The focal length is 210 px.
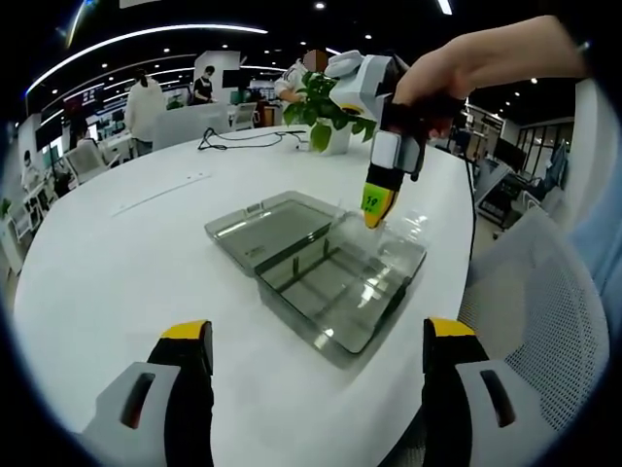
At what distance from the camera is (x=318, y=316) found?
0.191 meters

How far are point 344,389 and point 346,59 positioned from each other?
0.306 m

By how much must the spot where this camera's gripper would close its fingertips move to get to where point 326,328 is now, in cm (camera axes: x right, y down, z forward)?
(0.6, 3.3, 6.6)

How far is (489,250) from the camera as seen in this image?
0.840 feet

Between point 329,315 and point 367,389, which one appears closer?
point 367,389

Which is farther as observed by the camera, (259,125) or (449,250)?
(259,125)

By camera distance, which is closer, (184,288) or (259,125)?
(184,288)

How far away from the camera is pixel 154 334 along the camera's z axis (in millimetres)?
139

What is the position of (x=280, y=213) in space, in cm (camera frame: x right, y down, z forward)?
(-5.1, -2.7, 29.1)

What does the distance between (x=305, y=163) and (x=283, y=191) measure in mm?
196

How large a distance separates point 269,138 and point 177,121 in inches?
21.59

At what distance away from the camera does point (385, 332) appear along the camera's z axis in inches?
7.11

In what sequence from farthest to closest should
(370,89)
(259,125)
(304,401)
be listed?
(259,125), (370,89), (304,401)

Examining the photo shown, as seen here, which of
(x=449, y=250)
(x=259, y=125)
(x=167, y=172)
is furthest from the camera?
(x=259, y=125)

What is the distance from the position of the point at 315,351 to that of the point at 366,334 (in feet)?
0.176

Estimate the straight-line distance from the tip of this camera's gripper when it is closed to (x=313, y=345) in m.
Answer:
0.066

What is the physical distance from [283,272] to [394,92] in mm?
213

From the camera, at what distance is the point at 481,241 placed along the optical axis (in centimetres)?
170.2

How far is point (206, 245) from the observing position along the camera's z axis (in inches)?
10.03

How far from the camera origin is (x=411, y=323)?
0.189 m

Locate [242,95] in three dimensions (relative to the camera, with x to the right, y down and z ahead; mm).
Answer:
(-1284, -2392, 2852)

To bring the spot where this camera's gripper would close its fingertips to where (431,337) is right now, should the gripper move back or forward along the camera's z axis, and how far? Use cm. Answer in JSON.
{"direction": "back", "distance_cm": 3.2}

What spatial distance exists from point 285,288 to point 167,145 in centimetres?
105.1

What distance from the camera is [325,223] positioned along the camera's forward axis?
277mm

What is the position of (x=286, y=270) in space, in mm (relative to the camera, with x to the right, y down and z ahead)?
(-31, 41, 212)

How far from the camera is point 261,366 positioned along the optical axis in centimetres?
14.3

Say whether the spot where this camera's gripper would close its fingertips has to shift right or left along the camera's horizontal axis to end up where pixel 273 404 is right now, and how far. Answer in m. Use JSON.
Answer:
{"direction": "left", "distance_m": 0.037}
